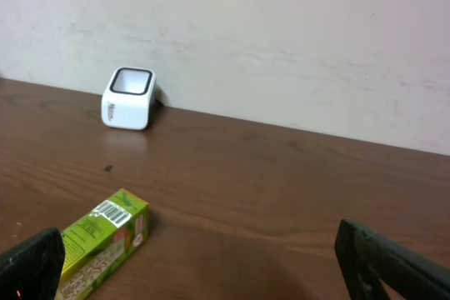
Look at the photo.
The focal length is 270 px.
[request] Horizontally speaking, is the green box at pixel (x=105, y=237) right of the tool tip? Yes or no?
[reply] No
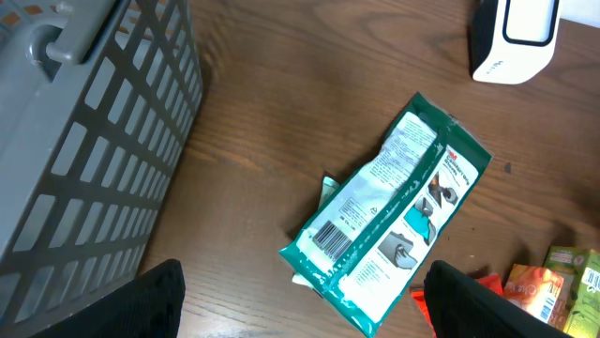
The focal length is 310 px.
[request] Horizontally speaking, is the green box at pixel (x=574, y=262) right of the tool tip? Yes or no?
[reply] Yes
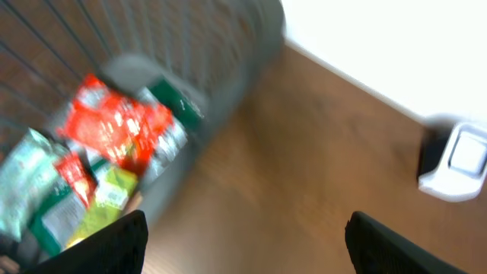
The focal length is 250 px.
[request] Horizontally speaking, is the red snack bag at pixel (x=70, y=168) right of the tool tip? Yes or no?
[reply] No
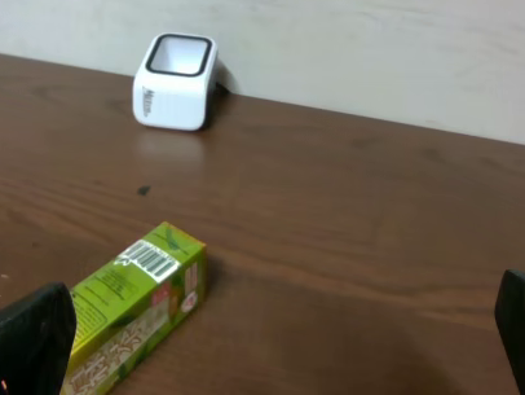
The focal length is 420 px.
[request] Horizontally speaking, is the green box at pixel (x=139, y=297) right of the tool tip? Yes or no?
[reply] No
